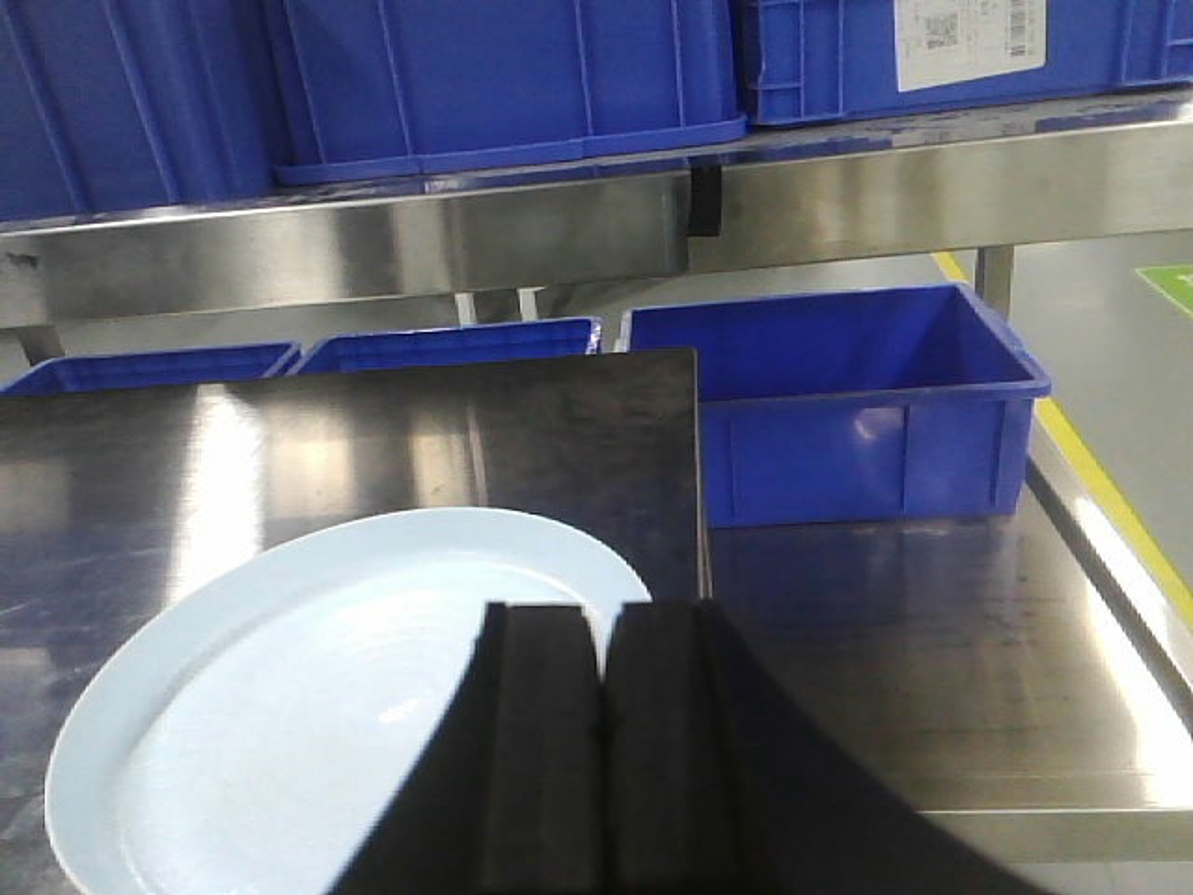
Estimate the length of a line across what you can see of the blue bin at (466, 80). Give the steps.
Physical size ≈ 29.9 cm
Opposite edges: (284, 92), (731, 63)
Size in the image = √((731 - 284)² + (92 - 63)²) = 448 px
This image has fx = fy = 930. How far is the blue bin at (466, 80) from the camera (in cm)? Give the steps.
Depth = focal length × physical size / size in the image = 930 × 29.9 / 448 = 62.1 cm
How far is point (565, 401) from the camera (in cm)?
50.3
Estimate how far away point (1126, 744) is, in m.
0.76
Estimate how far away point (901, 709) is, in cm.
83.7
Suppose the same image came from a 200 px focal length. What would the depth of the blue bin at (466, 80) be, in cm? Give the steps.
Depth = focal length × physical size / size in the image = 200 × 29.9 / 448 = 13.3 cm
